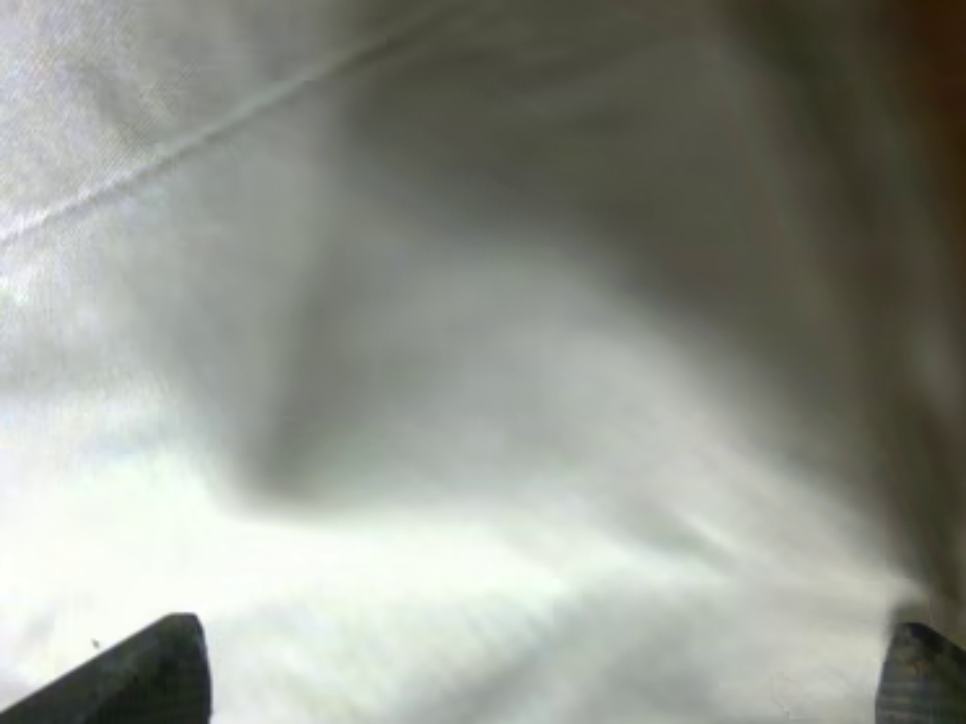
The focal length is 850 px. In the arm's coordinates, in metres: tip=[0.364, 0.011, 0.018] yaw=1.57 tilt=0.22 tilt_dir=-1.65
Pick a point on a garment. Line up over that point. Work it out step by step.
Garment: at (349, 299)
Where the gripper would land: (590, 543)
Offset right in the picture ≈ -0.033 m
Offset up in the picture ≈ 0.034 m
Picture right, in the arm's axes = (cos(yaw), sin(yaw)) = (cos(1.57), sin(1.57)) = (0.001, 1.000)
Picture up, in the arm's axes = (-sin(yaw), cos(yaw)) = (-1.000, 0.001)
Move = offset right * picture right + offset up * picture up = -0.033 * (0.001, 1.000) + 0.034 * (-1.000, 0.001) = (-0.034, -0.033) m
New position = tip + move = (0.364, 0.011) + (-0.034, -0.033) = (0.330, -0.022) m
Length of the move = sqrt((-0.034)^2 + (-0.033)^2) = 0.047 m
Already lined up (within 0.02 m)? 0.047 >= 0.02, so no
